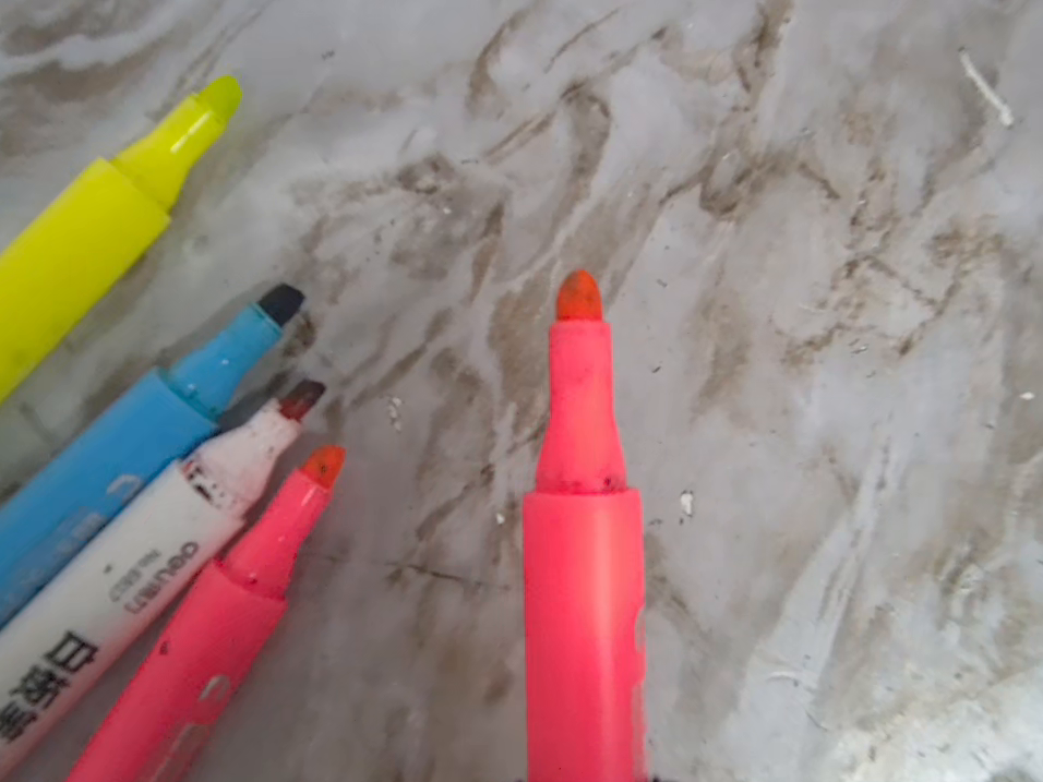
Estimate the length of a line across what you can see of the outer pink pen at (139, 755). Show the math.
Actual span ≈ 1.5 cm
Endpoints: (100, 729), (178, 781)
Apparent span = √((178 - 100)² + (781 - 729)²) = 94 px
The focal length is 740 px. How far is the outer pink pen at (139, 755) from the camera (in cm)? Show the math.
Depth = focal length · actual span / apparent span = 740 · 1.5 / 94 = 11.8 cm
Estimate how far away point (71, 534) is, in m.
0.121
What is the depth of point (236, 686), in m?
0.126
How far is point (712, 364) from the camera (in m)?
0.149
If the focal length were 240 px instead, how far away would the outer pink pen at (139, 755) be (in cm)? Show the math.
Depth = focal length · actual span / apparent span = 240 · 1.5 / 94 = 3.8 cm
